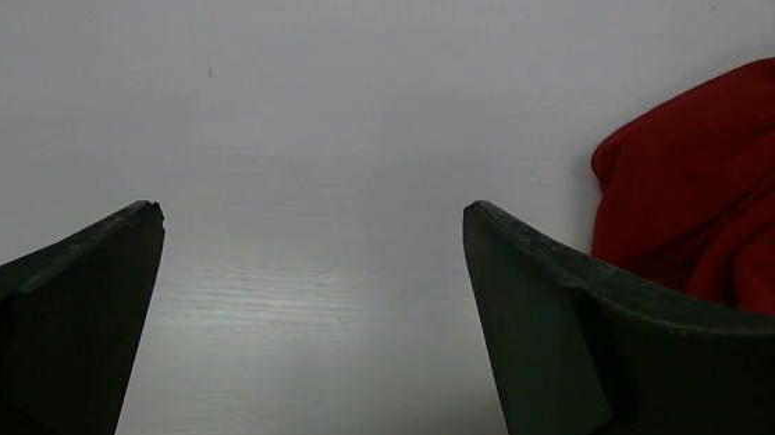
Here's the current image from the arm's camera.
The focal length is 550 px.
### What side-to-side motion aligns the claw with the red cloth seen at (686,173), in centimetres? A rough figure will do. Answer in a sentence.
Measured left/right from the fingertips, the red cloth seen at (686,173) sits 19 cm right.

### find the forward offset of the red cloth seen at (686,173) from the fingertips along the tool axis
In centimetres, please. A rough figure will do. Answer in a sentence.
Along where the gripper points, the separation between its tips and the red cloth seen at (686,173) is 9 cm.

